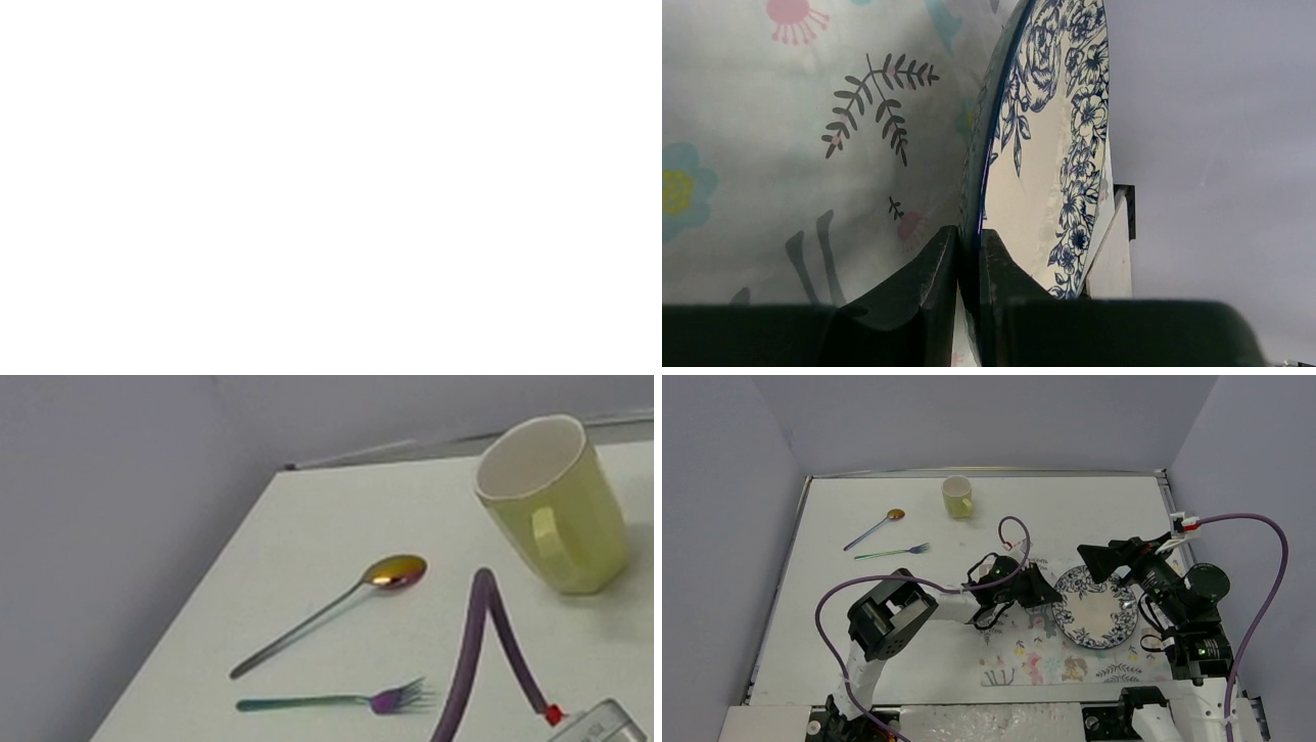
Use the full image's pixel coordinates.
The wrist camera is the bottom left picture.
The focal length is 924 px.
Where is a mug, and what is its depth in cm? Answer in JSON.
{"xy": [554, 504], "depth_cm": 59.2}
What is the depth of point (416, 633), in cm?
74.5
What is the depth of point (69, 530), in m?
0.902
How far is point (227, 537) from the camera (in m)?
1.042
